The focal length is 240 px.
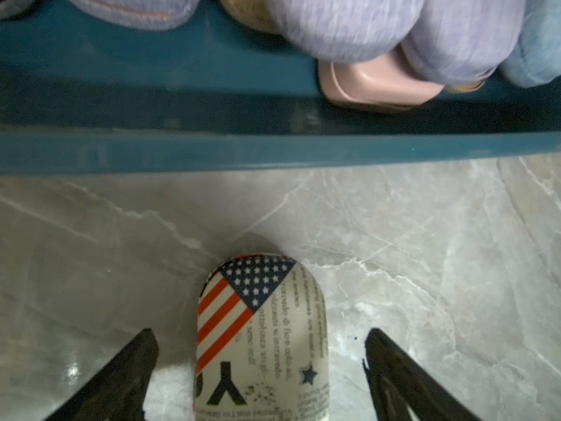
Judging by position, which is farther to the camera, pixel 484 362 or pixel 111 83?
pixel 484 362

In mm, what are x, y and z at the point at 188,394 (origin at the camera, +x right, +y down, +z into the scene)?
(-47, 87, 119)

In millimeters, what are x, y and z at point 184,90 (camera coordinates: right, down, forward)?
(-49, -57, 118)

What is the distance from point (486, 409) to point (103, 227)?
0.957ft

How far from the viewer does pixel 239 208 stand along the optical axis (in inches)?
5.16

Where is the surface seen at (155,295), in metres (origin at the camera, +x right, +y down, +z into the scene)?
(-0.062, 0.039, 0.115)

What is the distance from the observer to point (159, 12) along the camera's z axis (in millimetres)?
93

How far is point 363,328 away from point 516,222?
16.7cm

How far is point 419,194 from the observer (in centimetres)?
18.0

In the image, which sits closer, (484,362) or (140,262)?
(140,262)

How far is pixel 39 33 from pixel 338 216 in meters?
0.170

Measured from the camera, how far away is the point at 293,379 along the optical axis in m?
0.102

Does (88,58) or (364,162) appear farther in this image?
(88,58)

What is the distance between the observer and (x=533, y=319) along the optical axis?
0.225 metres

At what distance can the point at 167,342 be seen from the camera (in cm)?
11.6

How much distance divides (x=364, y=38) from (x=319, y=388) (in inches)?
5.09

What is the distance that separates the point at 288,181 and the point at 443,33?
3.51 inches

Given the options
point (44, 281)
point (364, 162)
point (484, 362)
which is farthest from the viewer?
point (484, 362)

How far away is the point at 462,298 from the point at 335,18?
0.668 ft

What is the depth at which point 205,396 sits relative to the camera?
97mm

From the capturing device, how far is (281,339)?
0.102 meters

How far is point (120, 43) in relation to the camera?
0.352 ft

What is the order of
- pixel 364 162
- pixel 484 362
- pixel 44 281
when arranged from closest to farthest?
pixel 364 162 < pixel 44 281 < pixel 484 362
